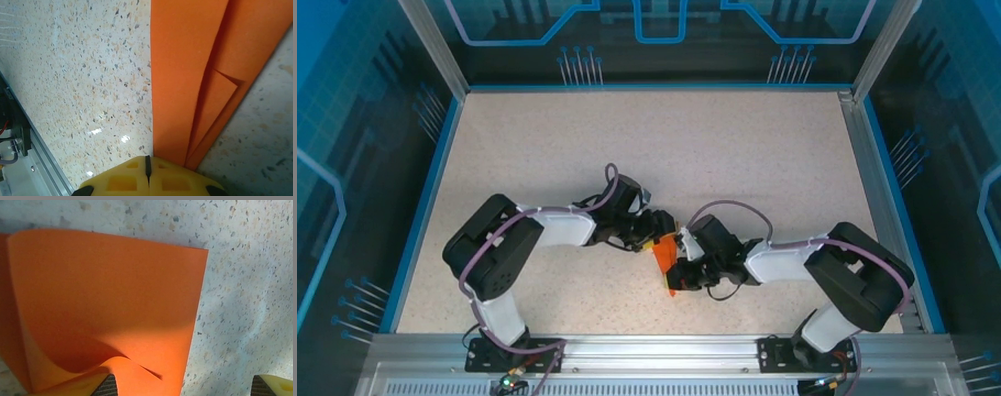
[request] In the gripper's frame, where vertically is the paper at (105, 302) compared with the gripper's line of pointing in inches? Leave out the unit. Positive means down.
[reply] -1.3
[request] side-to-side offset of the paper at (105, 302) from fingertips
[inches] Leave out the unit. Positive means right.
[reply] -1.0
